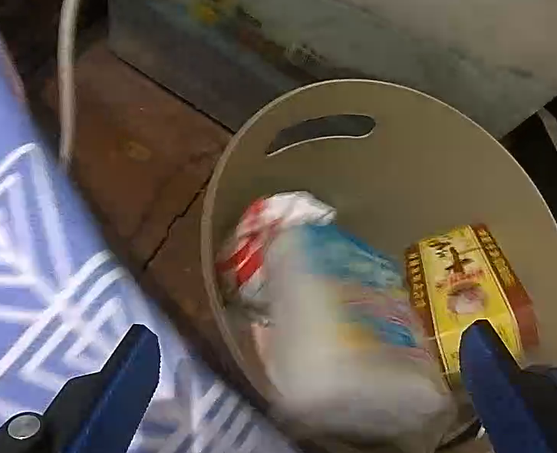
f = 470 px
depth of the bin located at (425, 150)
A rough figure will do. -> Estimated at 0.29m.
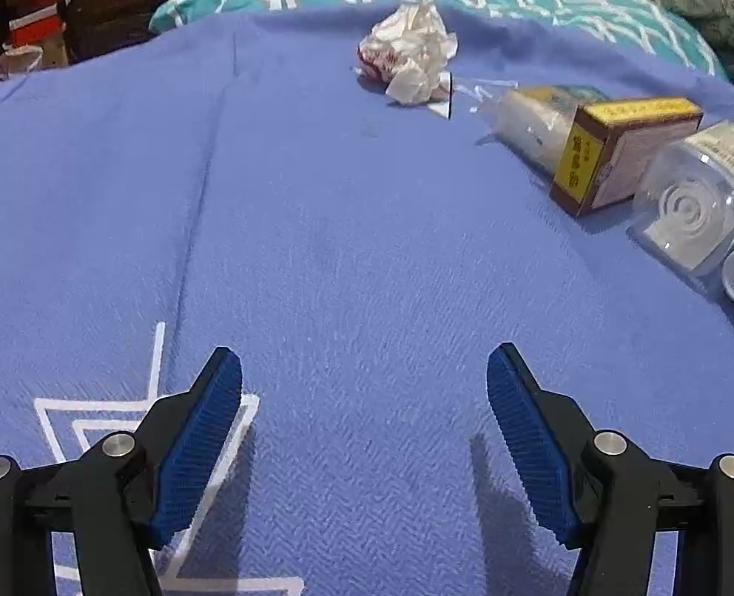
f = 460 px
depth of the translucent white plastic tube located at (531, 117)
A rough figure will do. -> Estimated at 0.24m.
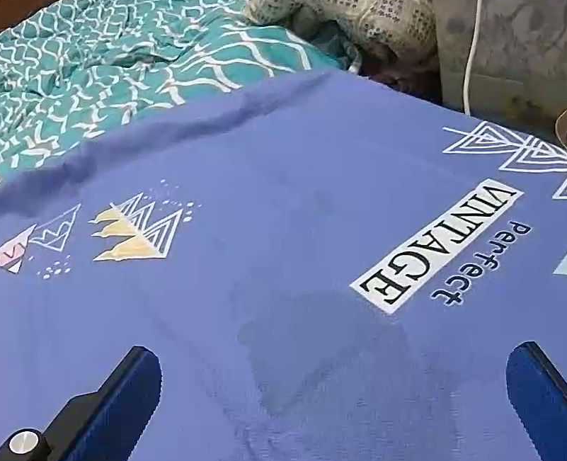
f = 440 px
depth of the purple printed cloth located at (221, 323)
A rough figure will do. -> Estimated at 0.28m.
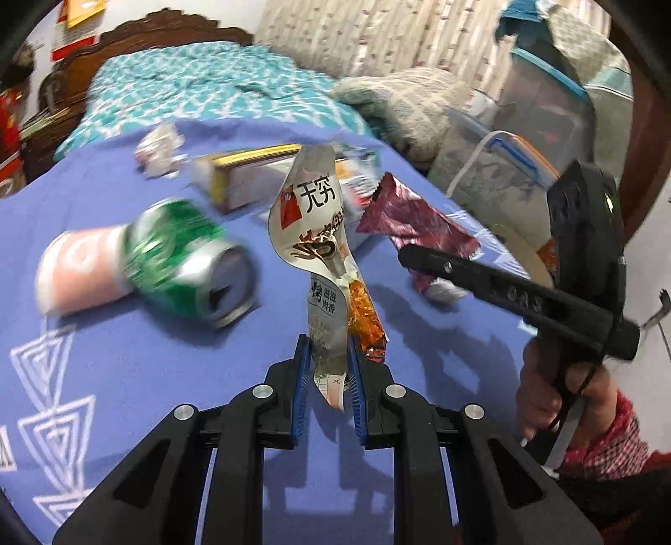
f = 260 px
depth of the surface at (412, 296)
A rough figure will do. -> Estimated at 0.25m.
